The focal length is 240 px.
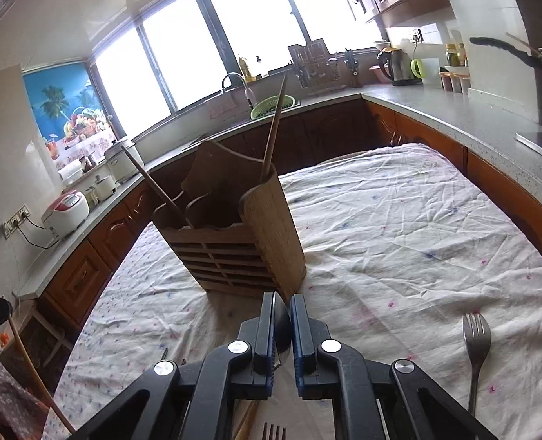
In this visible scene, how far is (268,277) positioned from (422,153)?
1.425 ft

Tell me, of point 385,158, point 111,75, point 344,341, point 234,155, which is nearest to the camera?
point 344,341

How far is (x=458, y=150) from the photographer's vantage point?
0.411 m

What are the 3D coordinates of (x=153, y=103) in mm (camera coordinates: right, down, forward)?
(-1126, -1139, 1931)

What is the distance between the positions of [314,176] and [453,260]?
0.340 metres

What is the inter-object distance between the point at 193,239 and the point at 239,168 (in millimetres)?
91

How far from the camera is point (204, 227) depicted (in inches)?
9.14

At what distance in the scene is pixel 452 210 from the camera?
0.271m

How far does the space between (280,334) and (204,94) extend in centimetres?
222.7

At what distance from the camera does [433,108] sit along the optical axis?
1.775ft

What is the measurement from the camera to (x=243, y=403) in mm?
175

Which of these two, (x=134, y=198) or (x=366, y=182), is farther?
(x=134, y=198)

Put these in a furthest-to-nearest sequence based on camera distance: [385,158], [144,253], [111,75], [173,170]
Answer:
1. [111,75]
2. [173,170]
3. [144,253]
4. [385,158]

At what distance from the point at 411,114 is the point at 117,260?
1.443 metres

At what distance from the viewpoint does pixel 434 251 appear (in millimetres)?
235

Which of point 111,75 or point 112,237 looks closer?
point 112,237

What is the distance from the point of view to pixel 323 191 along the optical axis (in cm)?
44.1

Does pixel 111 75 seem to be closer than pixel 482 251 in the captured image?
No

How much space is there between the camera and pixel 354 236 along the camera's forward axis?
0.312 meters

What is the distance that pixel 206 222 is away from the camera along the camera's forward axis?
247mm

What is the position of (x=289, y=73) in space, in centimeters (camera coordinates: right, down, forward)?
(12.1, -108.5, 154.6)

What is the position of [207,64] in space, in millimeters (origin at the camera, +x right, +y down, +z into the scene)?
(-563, -1368, 1734)

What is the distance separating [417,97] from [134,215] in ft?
5.090
